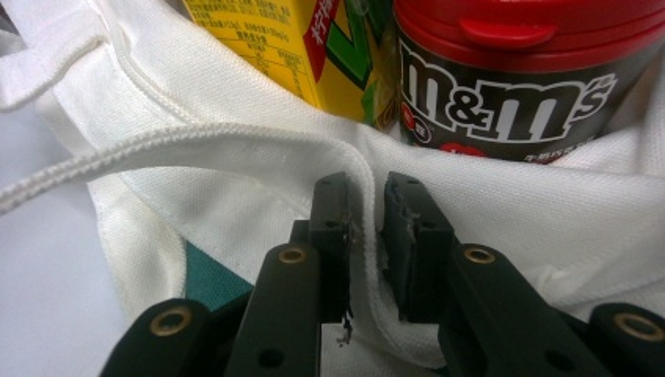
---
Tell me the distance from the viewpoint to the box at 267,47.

Roughly 9.3 cm.

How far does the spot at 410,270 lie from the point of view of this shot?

Roughly 7.1 cm.

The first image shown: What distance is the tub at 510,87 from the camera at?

Roughly 7.6 cm.

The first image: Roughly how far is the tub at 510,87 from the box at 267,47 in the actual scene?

Roughly 6.2 cm.

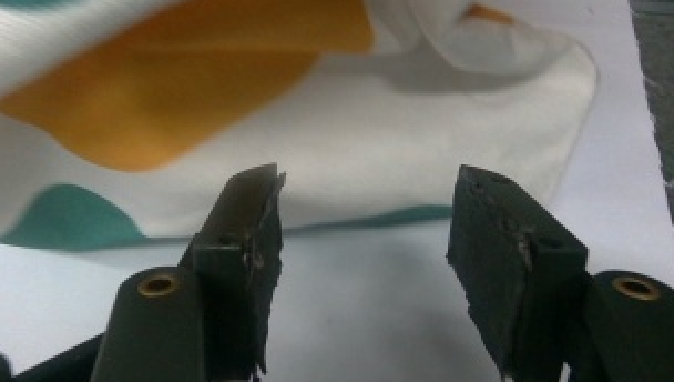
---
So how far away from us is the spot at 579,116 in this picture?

Roughly 17.4 cm.

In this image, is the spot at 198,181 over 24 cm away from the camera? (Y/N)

N.

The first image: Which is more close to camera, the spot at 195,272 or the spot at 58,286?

The spot at 195,272.

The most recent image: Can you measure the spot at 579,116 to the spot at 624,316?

Roughly 12.8 cm.

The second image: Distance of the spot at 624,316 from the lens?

Roughly 6.4 cm.

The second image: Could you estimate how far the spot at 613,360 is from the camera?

Roughly 6.1 cm.

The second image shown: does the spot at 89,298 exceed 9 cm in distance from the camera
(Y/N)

Y.

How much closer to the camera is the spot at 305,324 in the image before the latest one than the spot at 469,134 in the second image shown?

11.5 cm.

